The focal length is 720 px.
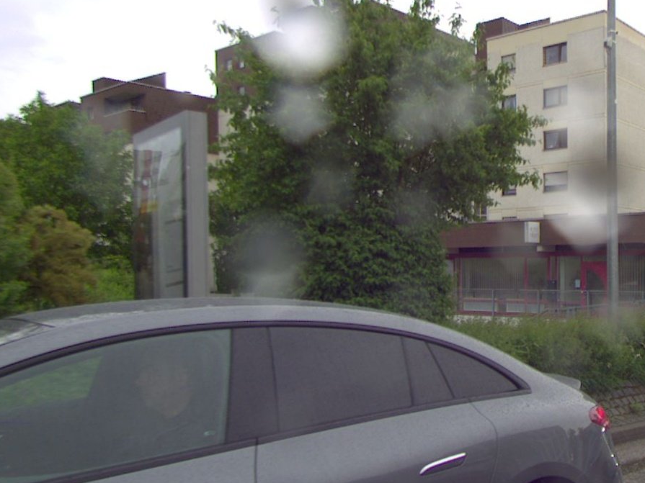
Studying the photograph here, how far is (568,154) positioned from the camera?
1773 inches

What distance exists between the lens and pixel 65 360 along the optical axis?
7.32 feet

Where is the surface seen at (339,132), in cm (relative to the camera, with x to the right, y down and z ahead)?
(23, -122, 857)

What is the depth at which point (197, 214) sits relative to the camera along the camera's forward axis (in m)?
6.19

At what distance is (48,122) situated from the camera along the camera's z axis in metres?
43.9

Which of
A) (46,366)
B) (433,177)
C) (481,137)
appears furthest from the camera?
(433,177)

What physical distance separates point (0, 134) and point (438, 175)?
41155 millimetres

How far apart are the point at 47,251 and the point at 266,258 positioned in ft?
7.89

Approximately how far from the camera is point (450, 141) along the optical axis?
26.1 feet

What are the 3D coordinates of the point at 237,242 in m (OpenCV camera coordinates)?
(-1.02, 0.01, 9.25)

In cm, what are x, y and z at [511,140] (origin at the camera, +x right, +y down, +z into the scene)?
(225, -118, 840)

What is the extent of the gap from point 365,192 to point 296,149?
102 cm

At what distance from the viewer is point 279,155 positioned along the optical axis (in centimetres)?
842

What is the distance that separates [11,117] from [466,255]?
3052cm

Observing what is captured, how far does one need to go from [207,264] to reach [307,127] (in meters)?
2.74

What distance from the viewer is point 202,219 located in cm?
619

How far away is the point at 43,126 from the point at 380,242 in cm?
3946

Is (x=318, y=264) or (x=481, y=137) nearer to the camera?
(x=481, y=137)

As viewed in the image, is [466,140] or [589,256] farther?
[589,256]

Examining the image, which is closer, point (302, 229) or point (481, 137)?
point (481, 137)

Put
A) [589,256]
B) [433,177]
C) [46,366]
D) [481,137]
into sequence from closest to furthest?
[46,366] → [481,137] → [433,177] → [589,256]

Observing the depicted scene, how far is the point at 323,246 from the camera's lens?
9.22 m

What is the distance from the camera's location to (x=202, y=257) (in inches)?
242
